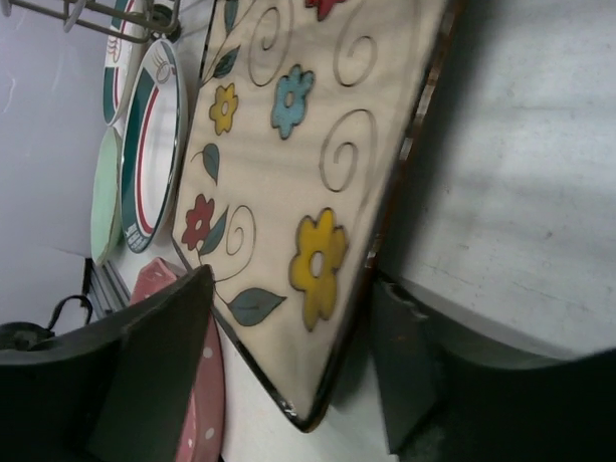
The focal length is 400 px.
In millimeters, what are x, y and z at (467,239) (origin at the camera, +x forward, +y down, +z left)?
(125, 3, -51)

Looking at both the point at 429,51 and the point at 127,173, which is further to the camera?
the point at 127,173

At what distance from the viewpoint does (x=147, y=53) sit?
38.4 cm

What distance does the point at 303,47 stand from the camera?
18.5 cm

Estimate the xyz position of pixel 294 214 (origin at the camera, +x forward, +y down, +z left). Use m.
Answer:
(0.174, -0.007, 0.006)

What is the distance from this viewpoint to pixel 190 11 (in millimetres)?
365

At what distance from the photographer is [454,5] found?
0.116 meters

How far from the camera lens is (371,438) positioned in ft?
0.494

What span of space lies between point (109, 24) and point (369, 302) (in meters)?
0.738

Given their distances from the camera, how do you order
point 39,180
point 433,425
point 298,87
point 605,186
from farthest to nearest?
point 39,180, point 298,87, point 605,186, point 433,425

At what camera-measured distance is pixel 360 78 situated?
0.492 feet

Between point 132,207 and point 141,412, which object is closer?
point 141,412

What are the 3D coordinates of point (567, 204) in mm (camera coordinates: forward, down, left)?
(103, -7, -68)

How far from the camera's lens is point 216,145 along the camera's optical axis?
252 mm

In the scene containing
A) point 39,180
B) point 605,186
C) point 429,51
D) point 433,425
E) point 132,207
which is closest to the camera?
point 433,425

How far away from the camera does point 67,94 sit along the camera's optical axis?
25.88 inches

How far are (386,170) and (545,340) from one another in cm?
6.7

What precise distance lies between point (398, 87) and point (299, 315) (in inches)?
3.69

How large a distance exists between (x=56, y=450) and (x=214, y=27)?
0.269 m

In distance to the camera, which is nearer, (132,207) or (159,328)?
(159,328)

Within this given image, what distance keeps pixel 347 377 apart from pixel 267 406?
2.74 inches

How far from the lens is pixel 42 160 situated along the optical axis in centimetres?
65.9

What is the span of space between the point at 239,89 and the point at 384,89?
12.4cm
